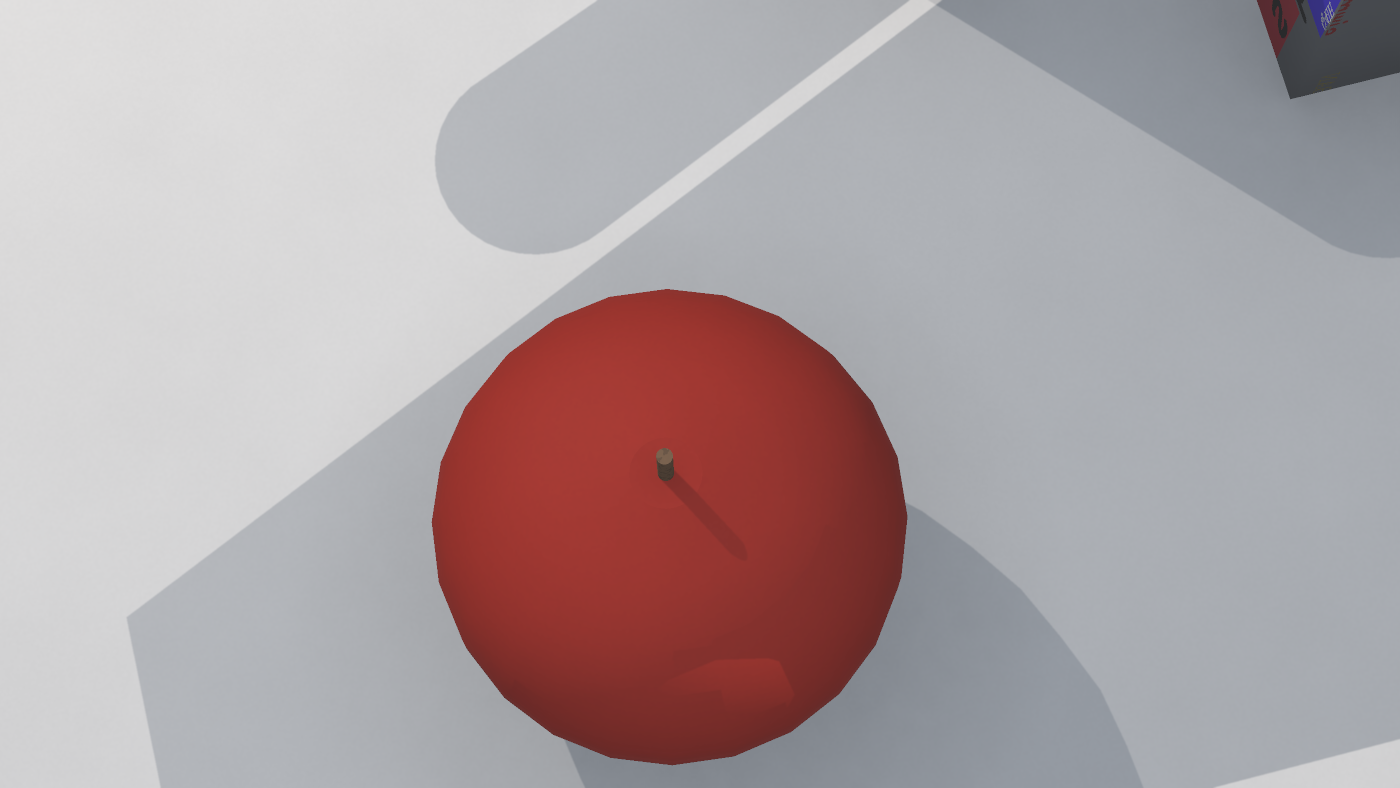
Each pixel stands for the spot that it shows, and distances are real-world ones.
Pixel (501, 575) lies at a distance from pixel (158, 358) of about 10.5 cm.
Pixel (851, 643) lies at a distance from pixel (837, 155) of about 11.1 cm.
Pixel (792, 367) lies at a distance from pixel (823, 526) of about 2.7 cm.
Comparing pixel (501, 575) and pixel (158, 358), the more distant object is pixel (158, 358).
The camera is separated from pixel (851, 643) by 42.5 cm.
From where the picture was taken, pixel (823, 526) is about 41.4 cm away.
